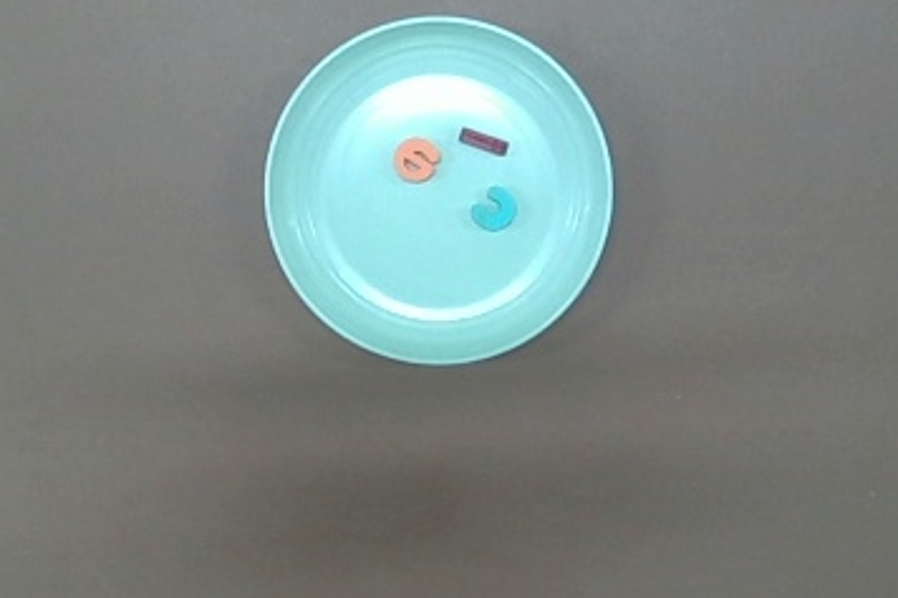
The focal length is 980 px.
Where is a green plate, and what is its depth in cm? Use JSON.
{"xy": [437, 263], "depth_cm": 57.9}
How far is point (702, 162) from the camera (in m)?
0.570
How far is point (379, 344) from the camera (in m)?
0.574
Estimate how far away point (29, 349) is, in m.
0.604
